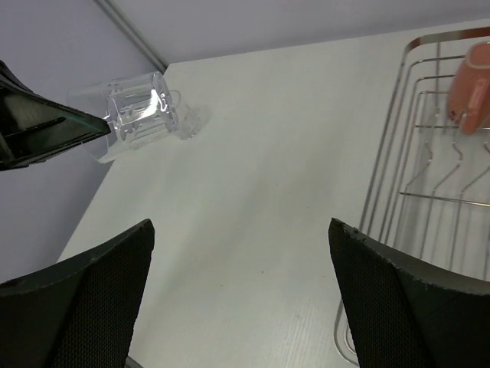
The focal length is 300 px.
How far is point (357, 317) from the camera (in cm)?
11.1
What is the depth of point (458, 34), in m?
0.369
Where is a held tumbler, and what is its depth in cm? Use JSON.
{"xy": [142, 107], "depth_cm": 28.8}
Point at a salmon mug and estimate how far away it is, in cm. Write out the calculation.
Location: (471, 87)
Edges: (468, 50), (468, 134)
Span in the image = 134 − 50 = 84 px
Real span ≈ 9.7 cm
Distance from the camera = focal length × real span / span in the image = 300 × 9.7 / 84 = 34.6 cm
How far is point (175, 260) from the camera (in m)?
0.553
